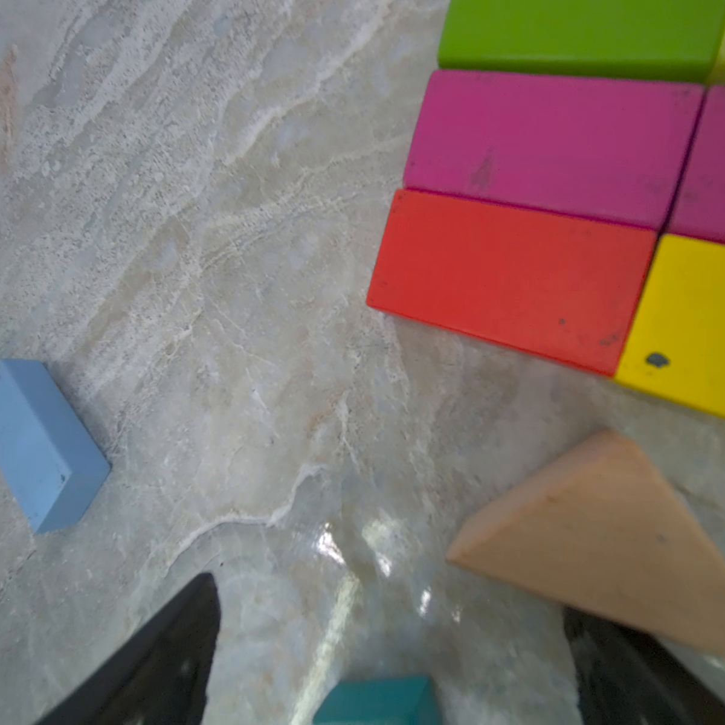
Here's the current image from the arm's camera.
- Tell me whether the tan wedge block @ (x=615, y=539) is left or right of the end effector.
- right
